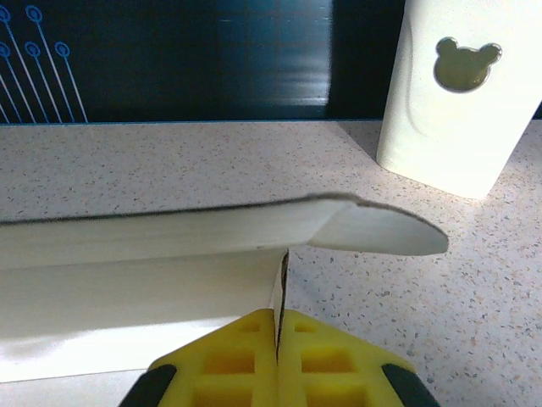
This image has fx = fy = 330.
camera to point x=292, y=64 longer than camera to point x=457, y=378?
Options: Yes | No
Yes
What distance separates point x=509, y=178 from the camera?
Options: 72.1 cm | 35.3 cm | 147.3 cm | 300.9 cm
35.3 cm
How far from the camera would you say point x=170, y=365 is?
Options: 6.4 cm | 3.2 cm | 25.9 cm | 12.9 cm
6.4 cm
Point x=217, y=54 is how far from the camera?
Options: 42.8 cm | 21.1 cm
42.8 cm
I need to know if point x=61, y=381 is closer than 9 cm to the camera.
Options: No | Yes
No
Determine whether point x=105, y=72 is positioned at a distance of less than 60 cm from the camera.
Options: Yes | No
Yes
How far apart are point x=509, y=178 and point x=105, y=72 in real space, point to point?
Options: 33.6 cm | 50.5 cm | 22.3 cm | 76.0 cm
50.5 cm
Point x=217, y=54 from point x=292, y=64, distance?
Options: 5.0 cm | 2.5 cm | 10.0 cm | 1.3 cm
10.0 cm
